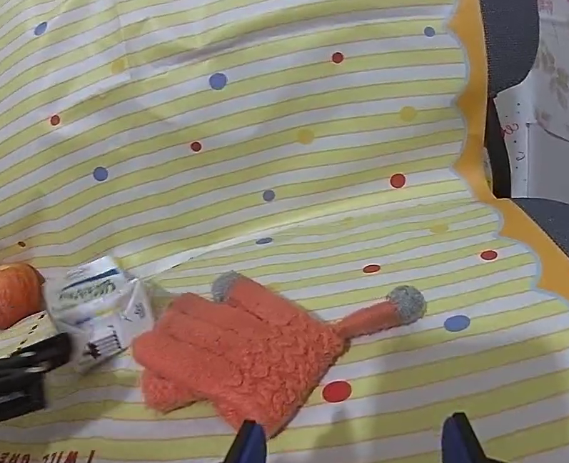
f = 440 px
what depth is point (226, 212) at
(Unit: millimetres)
Around 417 mm
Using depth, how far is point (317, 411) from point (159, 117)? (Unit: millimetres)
Around 281 mm
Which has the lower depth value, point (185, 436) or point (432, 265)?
Point (185, 436)
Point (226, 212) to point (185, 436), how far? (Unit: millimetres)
Around 247 mm
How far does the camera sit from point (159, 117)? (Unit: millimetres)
Around 368 mm
